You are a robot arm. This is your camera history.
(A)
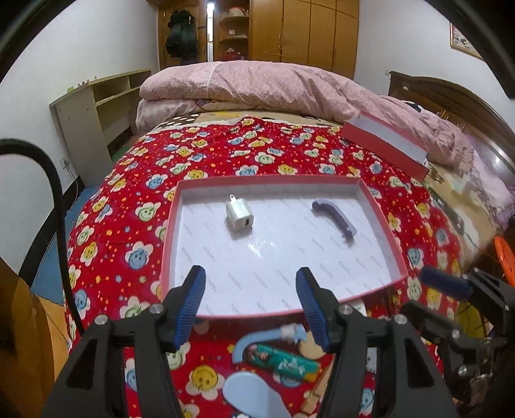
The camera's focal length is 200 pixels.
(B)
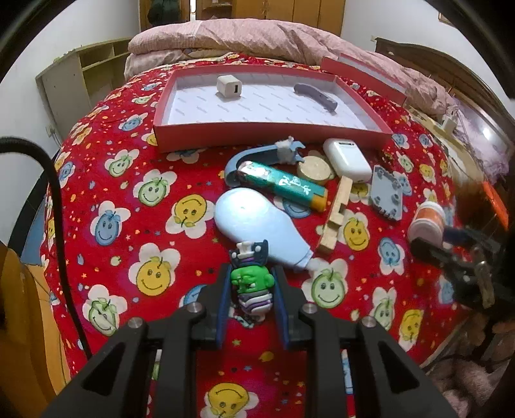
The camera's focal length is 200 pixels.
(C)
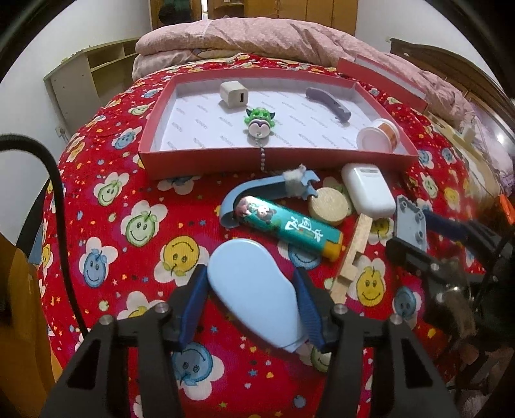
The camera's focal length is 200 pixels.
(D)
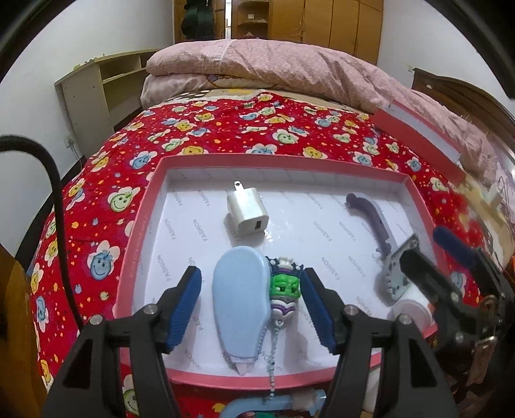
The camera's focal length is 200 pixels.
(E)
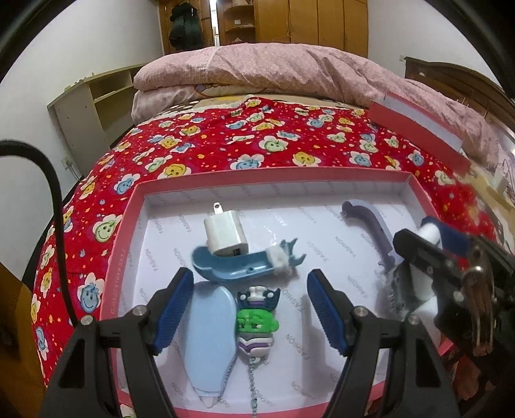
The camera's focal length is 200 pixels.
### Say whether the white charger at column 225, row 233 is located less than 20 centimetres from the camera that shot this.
yes

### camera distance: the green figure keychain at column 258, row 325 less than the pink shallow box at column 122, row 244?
yes

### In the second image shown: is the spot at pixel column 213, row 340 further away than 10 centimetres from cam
no

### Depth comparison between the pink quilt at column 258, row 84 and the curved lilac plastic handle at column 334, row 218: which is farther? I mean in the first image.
Farther: the pink quilt

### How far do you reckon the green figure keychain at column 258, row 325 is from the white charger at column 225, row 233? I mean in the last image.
Close to 6.3 centimetres.

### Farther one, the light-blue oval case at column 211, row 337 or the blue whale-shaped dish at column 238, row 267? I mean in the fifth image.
The blue whale-shaped dish is more distant.

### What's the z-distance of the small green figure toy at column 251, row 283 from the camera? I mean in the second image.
I'd estimate 10.5 centimetres.

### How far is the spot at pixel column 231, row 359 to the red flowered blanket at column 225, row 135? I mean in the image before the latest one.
Just about 27.0 centimetres.

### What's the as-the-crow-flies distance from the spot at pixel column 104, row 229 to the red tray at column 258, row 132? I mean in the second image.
16.0 centimetres or so.

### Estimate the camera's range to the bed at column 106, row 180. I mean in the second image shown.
15.3 centimetres, roughly.

